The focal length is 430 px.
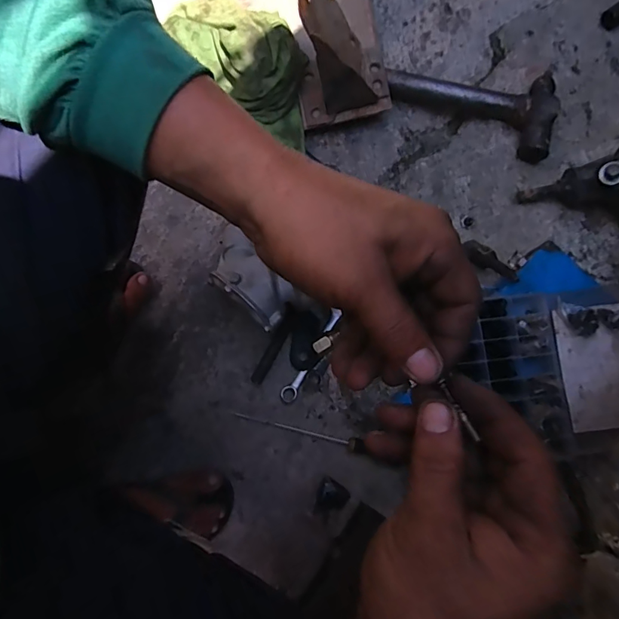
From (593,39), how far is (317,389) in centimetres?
69.5

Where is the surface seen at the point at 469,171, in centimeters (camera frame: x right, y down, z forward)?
(23.6, -20.3, 64.0)

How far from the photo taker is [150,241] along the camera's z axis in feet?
2.149

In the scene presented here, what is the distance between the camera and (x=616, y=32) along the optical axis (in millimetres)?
682

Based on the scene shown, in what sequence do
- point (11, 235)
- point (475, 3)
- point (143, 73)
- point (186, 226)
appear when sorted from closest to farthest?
point (143, 73)
point (11, 235)
point (186, 226)
point (475, 3)

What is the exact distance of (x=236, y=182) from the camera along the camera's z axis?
0.202 meters

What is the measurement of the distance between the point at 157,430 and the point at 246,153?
0.509m

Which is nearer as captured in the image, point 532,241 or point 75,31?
point 75,31

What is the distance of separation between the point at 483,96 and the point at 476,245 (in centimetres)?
23.0

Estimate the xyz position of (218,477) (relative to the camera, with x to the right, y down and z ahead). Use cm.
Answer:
(-12.0, 22.3, 57.6)

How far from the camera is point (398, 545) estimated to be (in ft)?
0.594

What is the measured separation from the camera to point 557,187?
0.605 m

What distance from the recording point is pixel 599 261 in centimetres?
62.7

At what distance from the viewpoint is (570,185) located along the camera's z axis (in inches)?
23.38

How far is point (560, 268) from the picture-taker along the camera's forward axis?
0.565 metres

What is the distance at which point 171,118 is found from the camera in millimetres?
200

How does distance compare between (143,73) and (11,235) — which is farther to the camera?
(11,235)

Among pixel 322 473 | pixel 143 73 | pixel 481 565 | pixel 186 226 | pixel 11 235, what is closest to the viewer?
pixel 481 565

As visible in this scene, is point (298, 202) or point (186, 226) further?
point (186, 226)

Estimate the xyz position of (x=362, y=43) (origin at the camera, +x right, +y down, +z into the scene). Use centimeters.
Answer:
(8.1, -40.4, 66.0)

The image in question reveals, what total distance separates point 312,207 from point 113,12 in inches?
4.90

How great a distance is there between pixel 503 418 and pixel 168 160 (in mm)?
198

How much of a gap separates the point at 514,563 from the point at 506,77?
2.327 feet
